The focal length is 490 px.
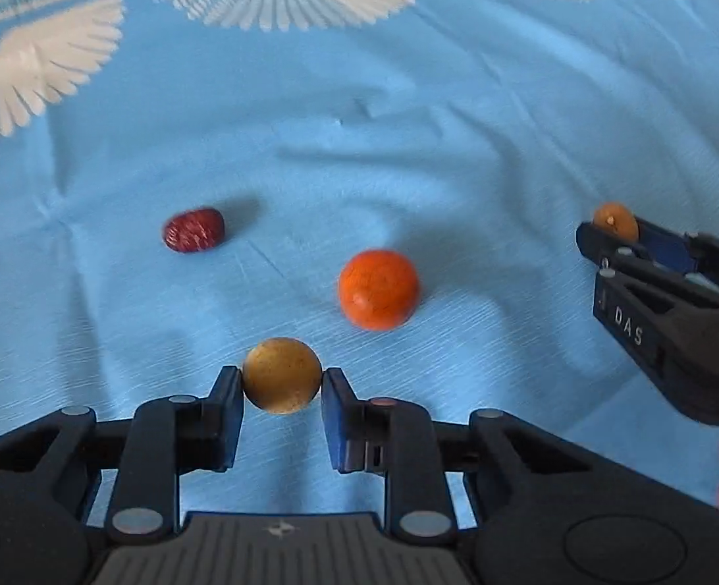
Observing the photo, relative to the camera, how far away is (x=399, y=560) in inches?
2.22

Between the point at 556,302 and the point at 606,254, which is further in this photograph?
the point at 556,302

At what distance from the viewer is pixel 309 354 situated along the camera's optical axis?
0.144m

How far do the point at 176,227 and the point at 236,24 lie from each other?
210 millimetres

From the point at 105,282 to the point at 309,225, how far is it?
109mm

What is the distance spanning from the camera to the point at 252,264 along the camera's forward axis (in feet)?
0.781

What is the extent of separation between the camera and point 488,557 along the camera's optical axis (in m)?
0.056

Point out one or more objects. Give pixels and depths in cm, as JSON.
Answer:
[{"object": "orange", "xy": [377, 288], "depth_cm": 21.1}, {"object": "longan", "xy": [280, 375], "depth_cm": 13.8}]

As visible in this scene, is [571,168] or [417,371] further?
[571,168]

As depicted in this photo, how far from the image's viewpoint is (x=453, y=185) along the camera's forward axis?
276mm

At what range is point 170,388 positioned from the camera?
0.202 meters

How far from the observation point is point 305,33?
0.338 m

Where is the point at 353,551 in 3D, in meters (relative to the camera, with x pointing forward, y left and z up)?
(0.058, 0.000, -0.034)

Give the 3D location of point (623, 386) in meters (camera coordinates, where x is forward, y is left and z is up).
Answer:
(0.224, -0.138, -0.049)

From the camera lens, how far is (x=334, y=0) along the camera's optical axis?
1.206ft

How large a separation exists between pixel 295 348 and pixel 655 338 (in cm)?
12.2

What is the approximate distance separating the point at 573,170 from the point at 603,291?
151mm

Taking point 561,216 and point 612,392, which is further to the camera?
point 561,216
